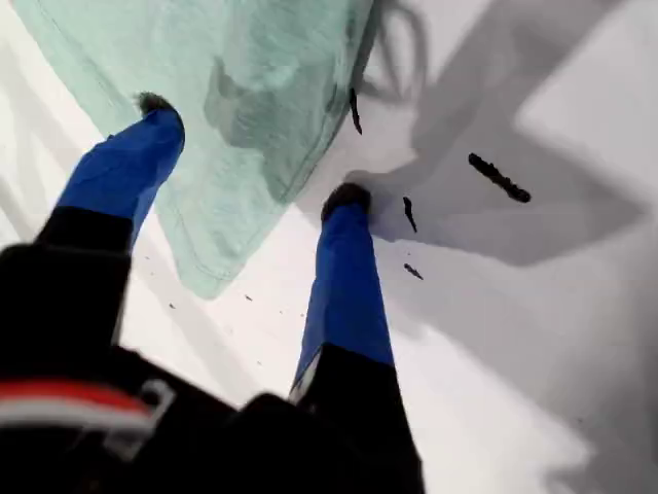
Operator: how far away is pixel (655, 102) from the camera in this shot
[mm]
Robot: 90
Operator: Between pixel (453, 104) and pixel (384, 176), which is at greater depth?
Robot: pixel (384, 176)
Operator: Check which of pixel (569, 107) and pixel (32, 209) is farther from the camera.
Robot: pixel (32, 209)
